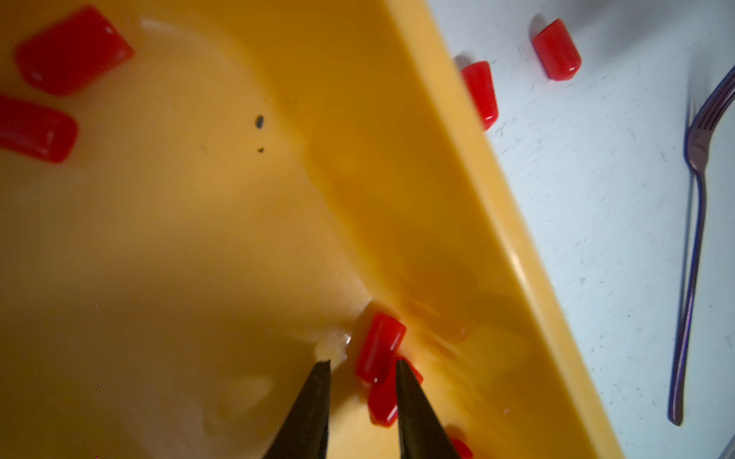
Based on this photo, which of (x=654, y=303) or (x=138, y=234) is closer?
(x=138, y=234)

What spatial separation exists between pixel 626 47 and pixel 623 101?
26mm

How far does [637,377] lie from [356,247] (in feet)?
0.65

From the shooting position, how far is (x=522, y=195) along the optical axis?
0.402ft

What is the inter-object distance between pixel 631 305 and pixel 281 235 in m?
0.20

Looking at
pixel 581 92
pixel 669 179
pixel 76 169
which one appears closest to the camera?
pixel 76 169

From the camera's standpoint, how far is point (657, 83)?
0.15m

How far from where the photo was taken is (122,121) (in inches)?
2.85

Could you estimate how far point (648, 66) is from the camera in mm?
143

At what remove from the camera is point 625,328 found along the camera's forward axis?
0.511 feet

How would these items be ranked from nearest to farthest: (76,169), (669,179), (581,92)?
(76,169), (581,92), (669,179)

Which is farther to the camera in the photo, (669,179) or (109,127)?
(669,179)

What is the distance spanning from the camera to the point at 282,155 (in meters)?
0.09

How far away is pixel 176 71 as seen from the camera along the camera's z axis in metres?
0.08

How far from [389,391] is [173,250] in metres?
0.09

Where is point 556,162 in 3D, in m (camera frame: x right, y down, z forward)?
(0.092, -0.031, 0.128)

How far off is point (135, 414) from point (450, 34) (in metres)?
0.17

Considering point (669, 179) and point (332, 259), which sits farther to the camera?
point (669, 179)

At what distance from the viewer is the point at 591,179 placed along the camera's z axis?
0.14m

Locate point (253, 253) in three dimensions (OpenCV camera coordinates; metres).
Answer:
(-0.038, 0.007, 0.086)

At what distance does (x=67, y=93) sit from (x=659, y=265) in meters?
0.28

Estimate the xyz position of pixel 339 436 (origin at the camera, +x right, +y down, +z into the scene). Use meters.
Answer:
(-0.011, 0.074, 0.101)

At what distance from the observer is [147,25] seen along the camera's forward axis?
72mm
